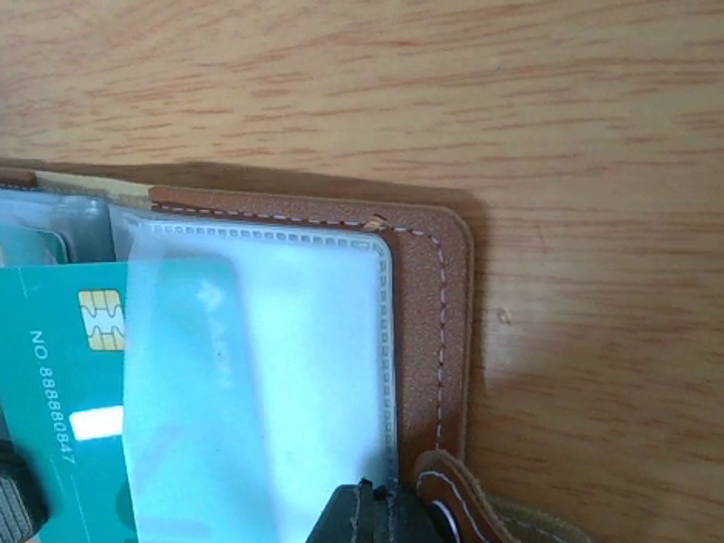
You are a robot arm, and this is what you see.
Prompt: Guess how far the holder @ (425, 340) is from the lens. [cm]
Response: around 8.3 centimeters

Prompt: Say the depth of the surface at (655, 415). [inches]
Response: around 2.8 inches

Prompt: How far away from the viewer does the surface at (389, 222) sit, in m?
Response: around 0.083 meters

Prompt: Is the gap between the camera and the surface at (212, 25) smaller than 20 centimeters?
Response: yep

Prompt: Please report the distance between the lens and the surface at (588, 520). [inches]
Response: around 3.1 inches

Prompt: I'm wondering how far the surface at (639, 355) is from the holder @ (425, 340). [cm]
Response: around 2.7 centimeters

